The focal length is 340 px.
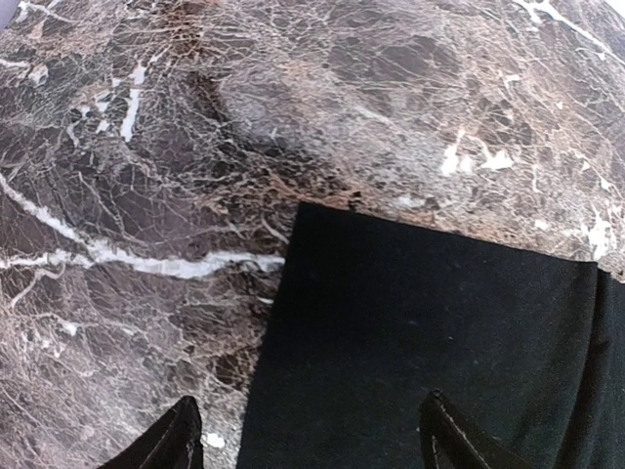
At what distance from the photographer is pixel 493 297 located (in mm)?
138

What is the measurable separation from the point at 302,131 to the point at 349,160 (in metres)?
0.023

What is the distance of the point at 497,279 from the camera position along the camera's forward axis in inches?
5.46

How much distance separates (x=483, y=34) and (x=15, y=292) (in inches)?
11.26

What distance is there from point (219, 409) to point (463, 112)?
17.7cm

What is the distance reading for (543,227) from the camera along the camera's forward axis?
144mm

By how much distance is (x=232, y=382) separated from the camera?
0.423 ft

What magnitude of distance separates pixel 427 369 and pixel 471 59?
15.8 centimetres

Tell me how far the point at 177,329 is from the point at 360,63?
0.470 ft

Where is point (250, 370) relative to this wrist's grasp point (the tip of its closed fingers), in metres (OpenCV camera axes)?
(-0.025, 0.002, 0.037)

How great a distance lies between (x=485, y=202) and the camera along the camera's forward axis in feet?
0.465

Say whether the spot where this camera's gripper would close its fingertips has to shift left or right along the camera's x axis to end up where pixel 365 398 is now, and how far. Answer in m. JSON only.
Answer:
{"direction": "right", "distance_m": 0.024}

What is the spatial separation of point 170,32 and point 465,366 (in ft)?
0.698

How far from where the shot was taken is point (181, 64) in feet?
0.440

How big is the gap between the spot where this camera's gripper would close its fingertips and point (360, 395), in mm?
46

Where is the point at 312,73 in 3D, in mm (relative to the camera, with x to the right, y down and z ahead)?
(4, -72, 138)

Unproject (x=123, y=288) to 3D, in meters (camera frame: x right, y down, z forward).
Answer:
(-0.077, 0.023, 0.127)

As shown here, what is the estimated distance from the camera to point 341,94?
139mm

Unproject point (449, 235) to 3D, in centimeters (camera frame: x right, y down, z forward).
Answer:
(6.4, 0.0, 13.8)

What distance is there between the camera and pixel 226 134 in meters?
0.134

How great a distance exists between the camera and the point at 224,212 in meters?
0.132

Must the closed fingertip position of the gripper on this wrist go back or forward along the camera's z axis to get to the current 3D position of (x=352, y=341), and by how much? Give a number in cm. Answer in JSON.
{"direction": "forward", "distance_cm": 3.9}
